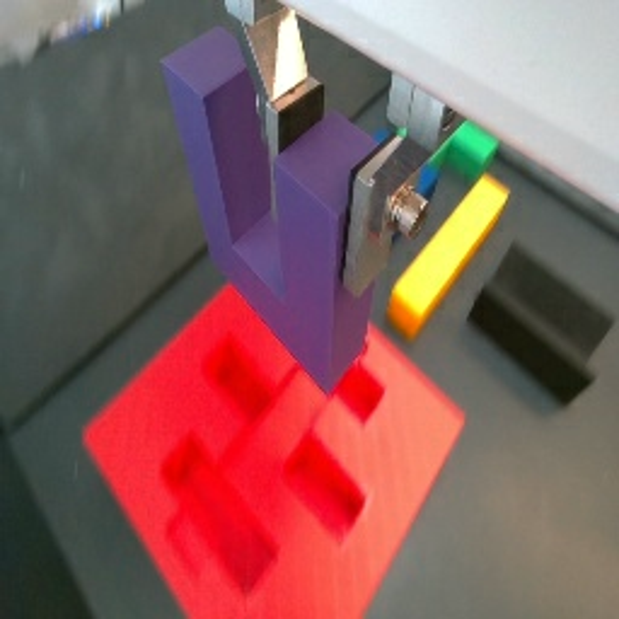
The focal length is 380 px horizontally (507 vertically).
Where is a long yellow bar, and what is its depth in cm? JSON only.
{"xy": [424, 284], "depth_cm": 41.0}
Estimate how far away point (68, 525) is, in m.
0.330
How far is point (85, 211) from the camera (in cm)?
38.6
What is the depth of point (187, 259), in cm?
45.2
